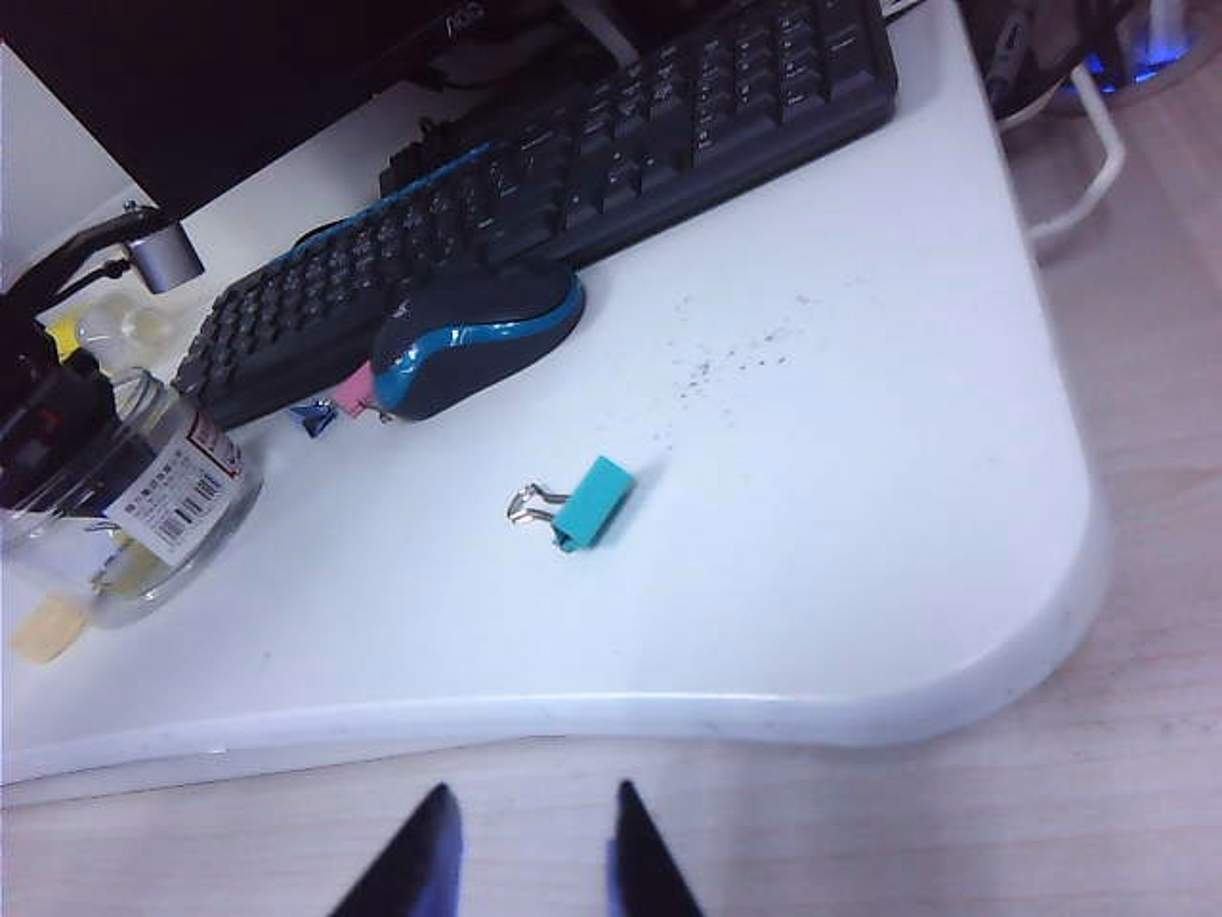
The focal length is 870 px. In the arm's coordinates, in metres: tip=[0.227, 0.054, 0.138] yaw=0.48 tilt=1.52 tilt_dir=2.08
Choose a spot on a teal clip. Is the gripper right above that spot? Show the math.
Teal clip: at (592, 505)
Spot straight below the gripper: below the image
Error right in the image ≈ -0.034 m
Error up in the image ≈ 0.134 m
Image right, in the arm's axes = (cos(yaw), sin(yaw)) = (cos(0.48), sin(0.48)) = (0.887, 0.462)
Image up, in the arm's axes = (-sin(yaw), cos(yaw)) = (-0.462, 0.887)
Move = error right · image right + error up · image up = -0.034 · (0.887, 0.462) + 0.134 · (-0.462, 0.887) = (-0.092, 0.103) m
New position = tip + move = (0.227, 0.054) + (-0.092, 0.103) = (0.135, 0.157) m
Distance to move = √((-0.092)² + 0.103²) = 0.138 m
Lined up (within 0.02 m)? 0.138 ≥ 0.02, so no
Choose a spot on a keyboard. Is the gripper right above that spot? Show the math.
Keyboard: at (778, 81)
Spot straight below the gripper: below the image
Error right in the image ≈ 0.061 m
Error up in the image ≈ 0.321 m
Image right, in the arm's axes = (cos(yaw), sin(yaw)) = (cos(0.48), sin(0.48)) = (0.887, 0.462)
Image up, in the arm's axes = (-sin(yaw), cos(yaw)) = (-0.462, 0.887)
Move = error right · image right + error up · image up = 0.061 · (0.887, 0.462) + 0.321 · (-0.462, 0.887) = (-0.094, 0.313) m
New position = tip + move = (0.227, 0.054) + (-0.094, 0.313) = (0.133, 0.367) m
Distance to move = √((-0.094)² + 0.313²) = 0.327 m
Lined up (within 0.02 m)? 0.327 ≥ 0.02, so no
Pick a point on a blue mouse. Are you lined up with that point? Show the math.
Blue mouse: at (472, 325)
Spot straight below the gripper: below the image
Error right in the image ≈ -0.080 m
Error up in the image ≈ 0.248 m
Image right, in the arm's axes = (cos(yaw), sin(yaw)) = (cos(0.48), sin(0.48)) = (0.887, 0.462)
Image up, in the arm's axes = (-sin(yaw), cos(yaw)) = (-0.462, 0.887)
Move = error right · image right + error up · image up = -0.080 · (0.887, 0.462) + 0.248 · (-0.462, 0.887) = (-0.186, 0.183) m
New position = tip + move = (0.227, 0.054) + (-0.186, 0.183) = (0.041, 0.237) m
Distance to move = √((-0.186)² + 0.183²) = 0.261 m
Lined up (within 0.02 m)? 0.261 ≥ 0.02, so no
